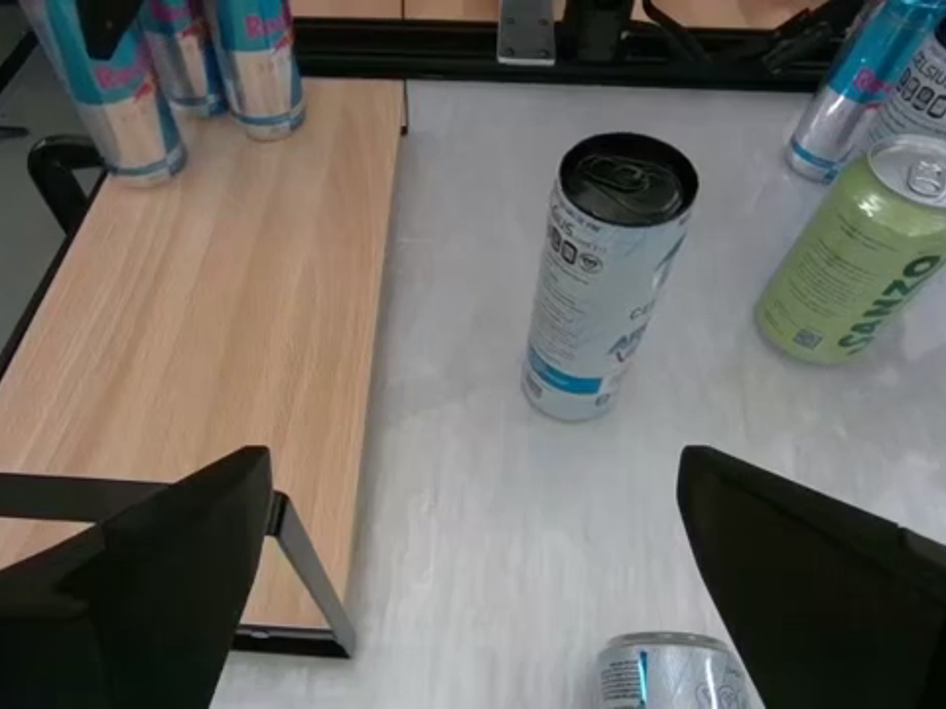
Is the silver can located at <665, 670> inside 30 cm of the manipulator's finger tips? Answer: yes
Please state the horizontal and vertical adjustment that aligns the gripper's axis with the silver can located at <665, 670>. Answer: right: 86 mm; down: 137 mm
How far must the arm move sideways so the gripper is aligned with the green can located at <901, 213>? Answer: right: 219 mm
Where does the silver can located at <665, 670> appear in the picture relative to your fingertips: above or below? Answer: below
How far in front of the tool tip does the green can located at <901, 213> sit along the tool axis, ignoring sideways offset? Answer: 205 mm
